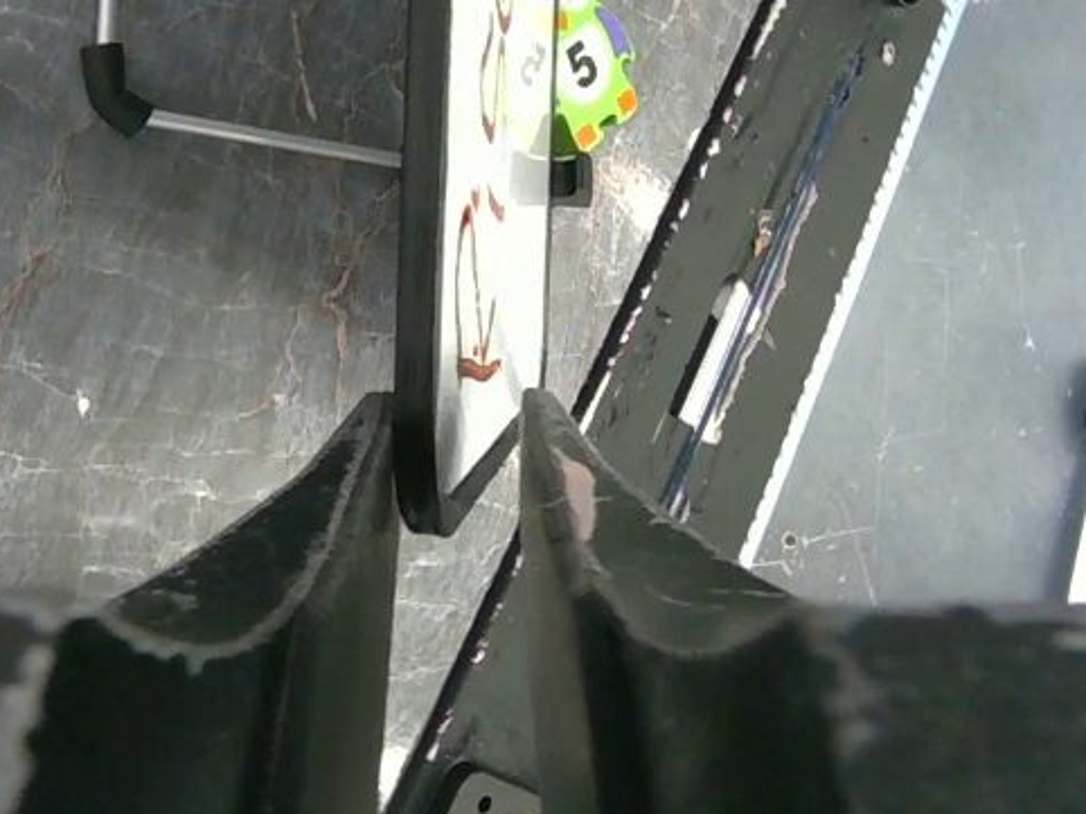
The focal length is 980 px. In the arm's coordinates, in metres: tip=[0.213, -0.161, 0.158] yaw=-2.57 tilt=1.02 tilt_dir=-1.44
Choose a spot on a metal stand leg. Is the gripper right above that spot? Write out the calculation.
Metal stand leg: at (120, 107)
Where the gripper would land: (457, 413)
Error right in the image: about -0.010 m
Error up in the image: about 0.069 m
Image right, in the arm's axes = (cos(yaw), sin(yaw)) = (cos(-2.57), sin(-2.57)) = (-0.841, -0.541)
Image up, in the arm's axes = (-sin(yaw), cos(yaw)) = (0.541, -0.841)
Move = error right * image right + error up * image up = -0.010 * (-0.841, -0.541) + 0.069 * (0.541, -0.841) = (0.046, -0.053) m
Target = tip + move = (0.213, -0.161) + (0.046, -0.053) = (0.259, -0.214) m
Distance to move = sqrt(0.046^2 + (-0.053)^2) = 0.070 m
Lined up (within 0.02 m)? 0.070 >= 0.02, so no
